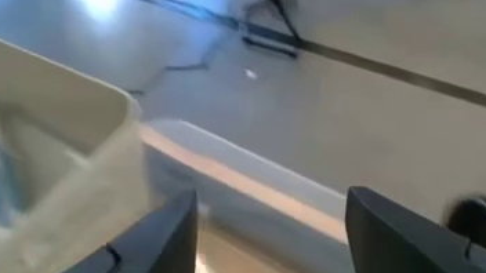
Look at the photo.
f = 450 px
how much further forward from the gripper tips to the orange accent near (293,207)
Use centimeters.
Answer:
approximately 10.4 cm
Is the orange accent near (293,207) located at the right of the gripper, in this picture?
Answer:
yes
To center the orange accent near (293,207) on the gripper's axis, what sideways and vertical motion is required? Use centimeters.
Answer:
1.8 cm to the right, 6.4 cm down
